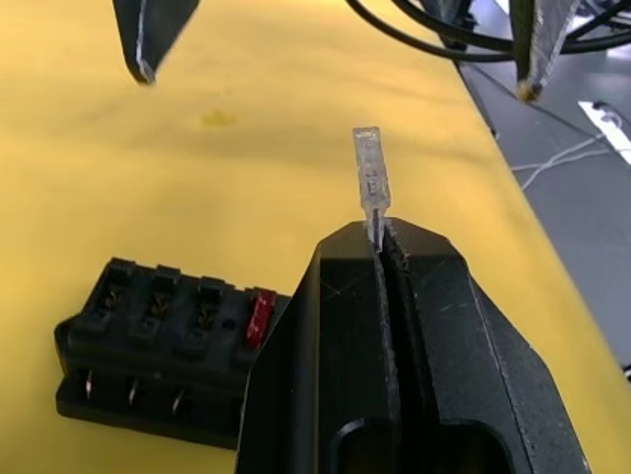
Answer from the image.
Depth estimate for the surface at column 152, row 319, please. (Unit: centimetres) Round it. 18 centimetres
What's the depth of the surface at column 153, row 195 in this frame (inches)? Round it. 10 inches
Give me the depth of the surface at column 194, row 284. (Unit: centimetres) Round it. 20 centimetres
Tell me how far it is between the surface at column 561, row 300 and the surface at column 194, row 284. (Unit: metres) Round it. 0.16 metres
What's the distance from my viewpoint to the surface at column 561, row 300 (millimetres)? 256 millimetres
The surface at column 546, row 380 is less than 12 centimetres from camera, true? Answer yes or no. yes
